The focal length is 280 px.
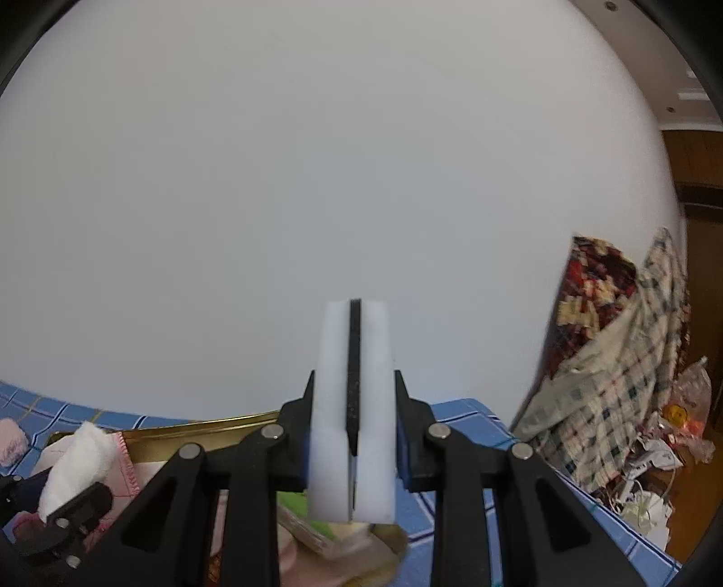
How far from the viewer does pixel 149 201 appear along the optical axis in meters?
0.229

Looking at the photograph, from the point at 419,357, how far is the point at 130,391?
391 mm

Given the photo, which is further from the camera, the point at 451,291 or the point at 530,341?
the point at 530,341

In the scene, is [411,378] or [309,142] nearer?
[309,142]

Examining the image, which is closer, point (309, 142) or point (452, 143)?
point (309, 142)

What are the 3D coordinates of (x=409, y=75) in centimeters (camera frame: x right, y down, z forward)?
(7.5, -30.6, 26.4)

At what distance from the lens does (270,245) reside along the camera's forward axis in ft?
0.915

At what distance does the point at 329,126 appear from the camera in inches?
10.33

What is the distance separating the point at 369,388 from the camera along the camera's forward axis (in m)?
0.089

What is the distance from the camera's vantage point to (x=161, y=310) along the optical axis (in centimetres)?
25.9

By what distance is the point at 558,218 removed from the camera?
395 mm

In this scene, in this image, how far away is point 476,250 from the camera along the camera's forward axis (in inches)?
13.77

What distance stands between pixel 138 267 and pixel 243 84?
9.49 inches

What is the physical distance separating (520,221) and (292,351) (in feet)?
1.268

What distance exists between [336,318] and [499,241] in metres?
0.348

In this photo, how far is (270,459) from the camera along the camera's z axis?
65mm

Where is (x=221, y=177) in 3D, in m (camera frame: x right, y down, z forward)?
(-0.139, -0.139, 0.247)
